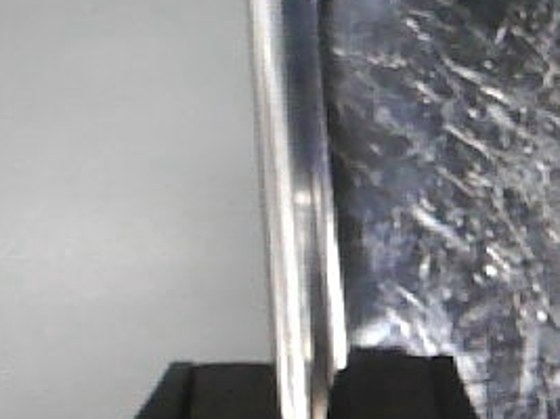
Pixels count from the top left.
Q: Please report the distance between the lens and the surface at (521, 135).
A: 153 millimetres
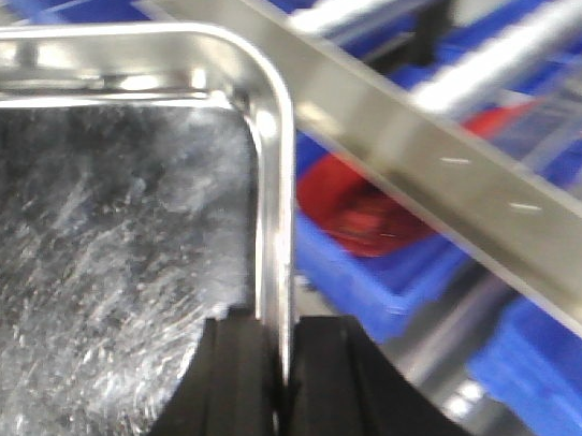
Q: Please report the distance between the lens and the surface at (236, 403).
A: 88 millimetres
